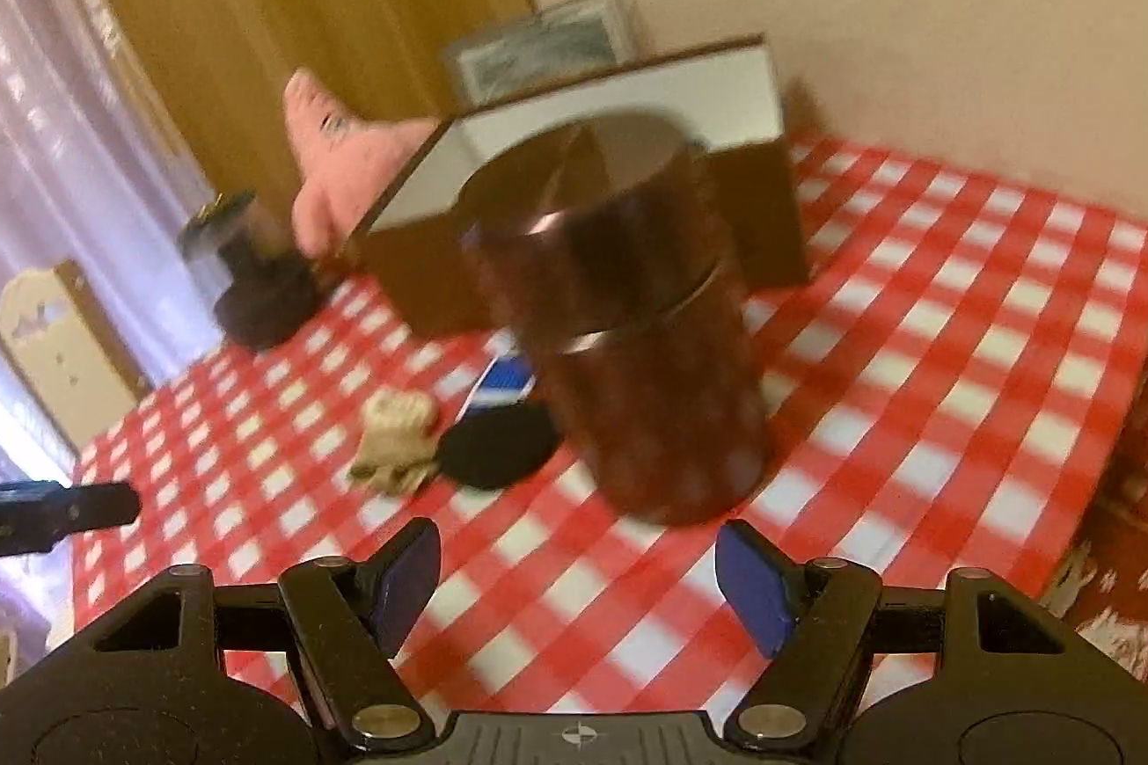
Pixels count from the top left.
<question>how wide the tall dark canister is (centimetres)?</question>
<answer>About 9.6 centimeters.</answer>
<question>how far away is the brown box at pixel column 719, row 89 from the red checked cloth at pixel column 954, row 371
In centimetres, please.</question>
<answer>I get 37.1 centimeters.</answer>
<question>Is it the brown box or the tall dark canister that's closer to the camera?</question>
<answer>The tall dark canister is closer.</answer>
